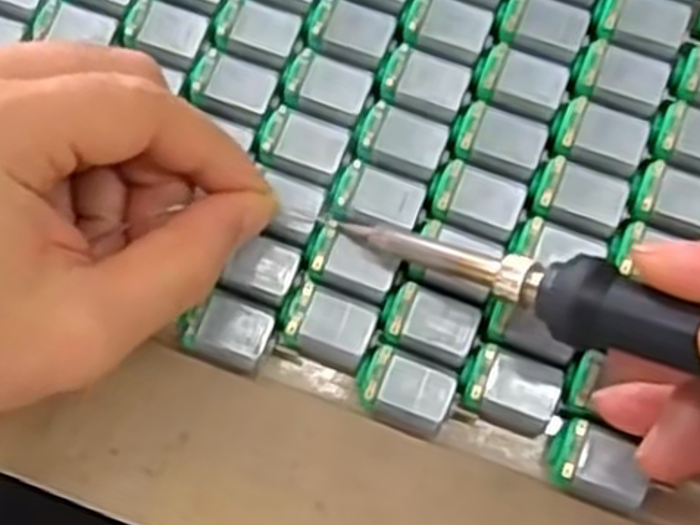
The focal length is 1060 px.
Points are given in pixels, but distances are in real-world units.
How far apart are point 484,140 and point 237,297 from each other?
86mm

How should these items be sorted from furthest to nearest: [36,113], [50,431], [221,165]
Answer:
[50,431] → [221,165] → [36,113]

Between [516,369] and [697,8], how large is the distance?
0.401 feet

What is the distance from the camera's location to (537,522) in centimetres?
29.9

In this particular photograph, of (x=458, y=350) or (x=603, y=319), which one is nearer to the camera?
(x=603, y=319)

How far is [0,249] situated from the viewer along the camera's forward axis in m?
0.24

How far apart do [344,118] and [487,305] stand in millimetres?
69

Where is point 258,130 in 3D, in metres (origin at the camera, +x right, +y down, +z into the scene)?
(-0.027, -0.039, 0.314)

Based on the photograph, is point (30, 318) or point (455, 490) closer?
point (30, 318)

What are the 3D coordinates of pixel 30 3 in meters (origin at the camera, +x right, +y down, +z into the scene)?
(-0.100, -0.081, 0.329)

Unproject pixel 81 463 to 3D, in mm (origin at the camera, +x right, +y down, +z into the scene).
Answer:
(-78, 59, 309)

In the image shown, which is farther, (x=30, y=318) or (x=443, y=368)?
(x=443, y=368)

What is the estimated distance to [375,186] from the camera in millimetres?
308

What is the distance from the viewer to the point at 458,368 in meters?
0.30

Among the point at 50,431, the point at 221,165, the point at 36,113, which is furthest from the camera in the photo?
the point at 50,431

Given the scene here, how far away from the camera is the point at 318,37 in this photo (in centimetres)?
32.0

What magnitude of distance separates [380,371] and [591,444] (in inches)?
2.43

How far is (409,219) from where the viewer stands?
30.6 centimetres

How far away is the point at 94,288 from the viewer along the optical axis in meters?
0.25

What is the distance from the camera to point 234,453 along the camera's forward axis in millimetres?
309

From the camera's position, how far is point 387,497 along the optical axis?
0.30 metres

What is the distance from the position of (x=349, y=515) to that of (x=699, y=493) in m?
0.10
